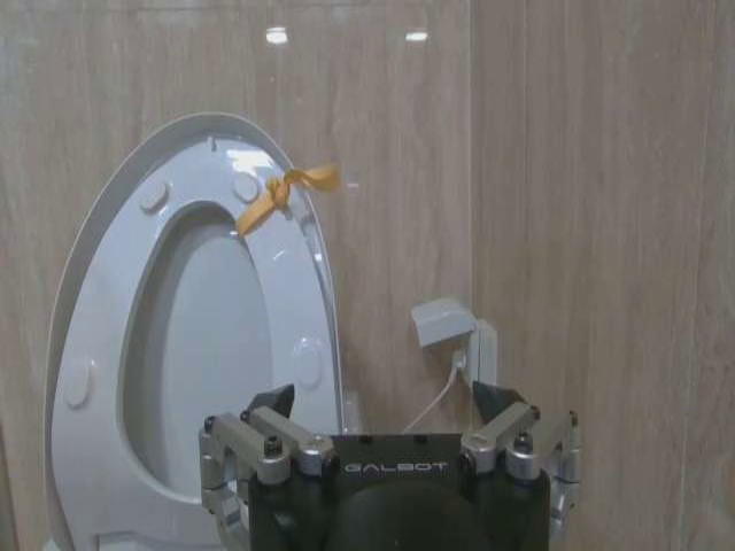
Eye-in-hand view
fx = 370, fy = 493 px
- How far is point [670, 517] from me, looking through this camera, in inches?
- roughly 11.4 inches
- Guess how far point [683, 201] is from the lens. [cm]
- roughly 27.7 centimeters
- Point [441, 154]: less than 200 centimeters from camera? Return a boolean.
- true
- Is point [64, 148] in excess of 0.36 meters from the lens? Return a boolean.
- true
